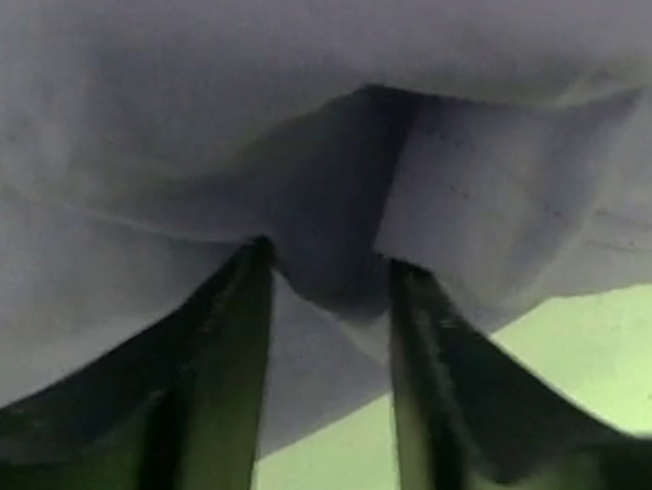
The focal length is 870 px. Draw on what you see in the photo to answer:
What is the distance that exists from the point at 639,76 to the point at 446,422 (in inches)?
3.03

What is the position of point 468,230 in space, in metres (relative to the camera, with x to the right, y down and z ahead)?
(0.023, -0.002, 0.138)

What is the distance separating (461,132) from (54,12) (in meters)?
0.062

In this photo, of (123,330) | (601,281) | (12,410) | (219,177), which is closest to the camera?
(12,410)

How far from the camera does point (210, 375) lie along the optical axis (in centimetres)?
9.4

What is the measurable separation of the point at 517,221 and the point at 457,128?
20mm

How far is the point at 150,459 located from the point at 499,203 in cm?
8.4

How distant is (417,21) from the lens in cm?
11.6

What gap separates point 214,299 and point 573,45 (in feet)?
0.204

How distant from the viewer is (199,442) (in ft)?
0.291

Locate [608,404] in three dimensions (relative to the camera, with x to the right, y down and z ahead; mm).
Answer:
(76, 43, 236)

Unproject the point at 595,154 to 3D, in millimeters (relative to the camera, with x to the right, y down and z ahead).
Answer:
(44, -15, 141)

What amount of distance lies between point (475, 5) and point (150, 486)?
0.259 feet

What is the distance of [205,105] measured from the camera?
0.374ft

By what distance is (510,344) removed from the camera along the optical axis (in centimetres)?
20.5

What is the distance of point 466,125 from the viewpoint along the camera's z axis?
0.134m

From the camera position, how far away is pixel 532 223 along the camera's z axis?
14.4cm

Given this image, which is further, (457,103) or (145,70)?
(457,103)

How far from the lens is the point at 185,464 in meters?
0.082

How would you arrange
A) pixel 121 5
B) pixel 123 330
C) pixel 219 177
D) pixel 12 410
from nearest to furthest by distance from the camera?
pixel 12 410
pixel 121 5
pixel 219 177
pixel 123 330

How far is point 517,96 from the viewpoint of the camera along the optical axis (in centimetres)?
12.7

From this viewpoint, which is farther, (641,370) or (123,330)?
(641,370)

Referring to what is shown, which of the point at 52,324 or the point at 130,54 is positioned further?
the point at 52,324
